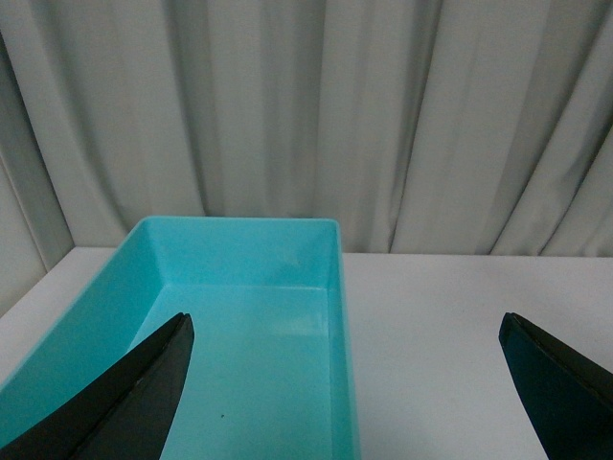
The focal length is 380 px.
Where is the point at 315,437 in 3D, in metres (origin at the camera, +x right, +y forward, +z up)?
(0.008, 0.329, -0.175)

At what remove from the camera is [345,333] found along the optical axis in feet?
0.990

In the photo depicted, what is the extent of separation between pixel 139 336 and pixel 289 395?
0.186 meters

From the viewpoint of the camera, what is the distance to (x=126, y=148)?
50.0 cm

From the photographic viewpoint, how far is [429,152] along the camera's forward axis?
482mm

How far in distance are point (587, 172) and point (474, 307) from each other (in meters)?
0.238

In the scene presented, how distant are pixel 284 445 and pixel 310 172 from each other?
329 millimetres

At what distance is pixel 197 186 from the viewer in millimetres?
511

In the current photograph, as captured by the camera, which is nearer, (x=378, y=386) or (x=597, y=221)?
(x=378, y=386)

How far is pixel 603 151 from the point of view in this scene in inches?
18.67

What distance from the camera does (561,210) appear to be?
53.6 centimetres

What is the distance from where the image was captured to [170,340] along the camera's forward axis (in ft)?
0.279

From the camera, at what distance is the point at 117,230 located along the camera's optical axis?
1.859ft

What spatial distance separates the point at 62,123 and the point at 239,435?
0.412m

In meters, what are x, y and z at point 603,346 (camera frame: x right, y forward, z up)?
(0.339, 0.432, -0.126)

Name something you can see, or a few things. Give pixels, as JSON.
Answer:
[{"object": "turquoise bin", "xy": [329, 288]}]

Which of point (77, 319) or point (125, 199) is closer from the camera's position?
point (77, 319)

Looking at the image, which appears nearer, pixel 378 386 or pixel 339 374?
pixel 339 374
